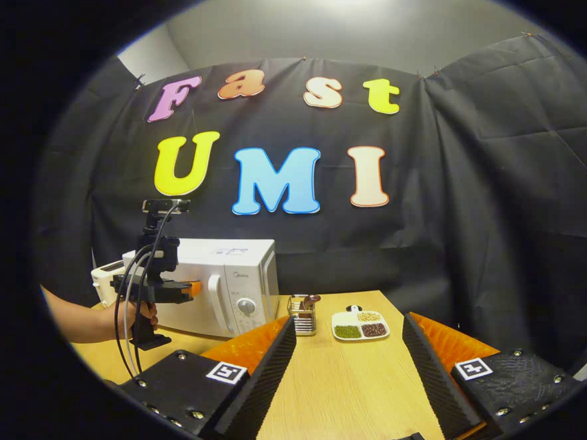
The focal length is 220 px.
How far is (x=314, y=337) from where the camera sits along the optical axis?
0.459 metres

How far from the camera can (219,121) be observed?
82.3 cm

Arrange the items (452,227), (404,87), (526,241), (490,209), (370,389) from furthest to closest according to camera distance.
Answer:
(404,87)
(452,227)
(490,209)
(526,241)
(370,389)

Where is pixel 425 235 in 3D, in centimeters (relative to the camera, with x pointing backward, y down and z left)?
(-75.4, 7.1, -54.1)

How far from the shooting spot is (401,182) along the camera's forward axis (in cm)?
80.6

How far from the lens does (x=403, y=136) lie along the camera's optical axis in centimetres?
81.0

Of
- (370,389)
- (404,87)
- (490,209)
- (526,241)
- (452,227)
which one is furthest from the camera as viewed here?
(404,87)

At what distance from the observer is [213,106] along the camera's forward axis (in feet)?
2.708

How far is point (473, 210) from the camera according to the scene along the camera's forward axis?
0.566 metres

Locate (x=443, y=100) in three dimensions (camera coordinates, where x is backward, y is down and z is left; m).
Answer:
(-0.683, -0.679, -0.655)

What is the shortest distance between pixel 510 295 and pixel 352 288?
62.3 cm

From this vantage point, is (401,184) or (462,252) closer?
(462,252)

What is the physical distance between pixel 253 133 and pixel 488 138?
3.039 feet

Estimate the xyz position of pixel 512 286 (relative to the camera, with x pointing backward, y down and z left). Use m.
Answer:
(-0.376, 0.243, -0.685)

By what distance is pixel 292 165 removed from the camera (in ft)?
2.706

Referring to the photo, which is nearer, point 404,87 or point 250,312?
point 250,312

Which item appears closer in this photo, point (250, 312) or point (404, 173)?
point (250, 312)

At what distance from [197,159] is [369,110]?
80.0 centimetres

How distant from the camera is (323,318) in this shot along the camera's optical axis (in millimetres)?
566

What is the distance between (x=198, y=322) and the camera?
442 mm

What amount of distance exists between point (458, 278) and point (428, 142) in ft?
2.265

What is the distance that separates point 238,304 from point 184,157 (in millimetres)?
727

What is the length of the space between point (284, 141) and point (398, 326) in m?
0.852
